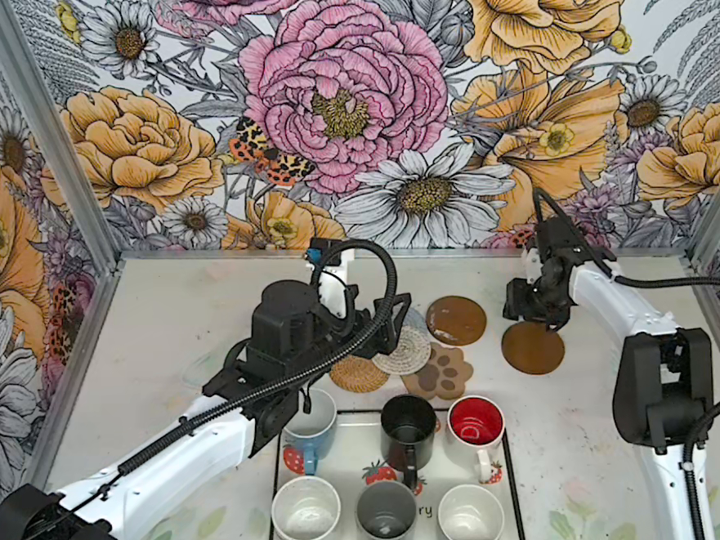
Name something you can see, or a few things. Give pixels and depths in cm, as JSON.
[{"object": "cork paw print coaster", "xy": [445, 373], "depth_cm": 105.9}, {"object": "scratched brown round coaster", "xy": [455, 320], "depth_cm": 114.0}, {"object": "woven rattan round coaster", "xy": [355, 373], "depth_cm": 105.8}, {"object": "grey mug", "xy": [386, 513], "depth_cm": 86.7}, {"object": "white mug red inside", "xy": [474, 425], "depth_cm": 96.5}, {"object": "white mug purple handle", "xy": [470, 518], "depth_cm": 88.9}]
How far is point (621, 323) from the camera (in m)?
0.748
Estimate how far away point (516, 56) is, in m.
0.983
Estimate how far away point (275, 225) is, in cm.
124.2
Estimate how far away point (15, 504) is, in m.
0.447
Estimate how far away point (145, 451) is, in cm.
50.7
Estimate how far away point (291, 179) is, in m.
1.157
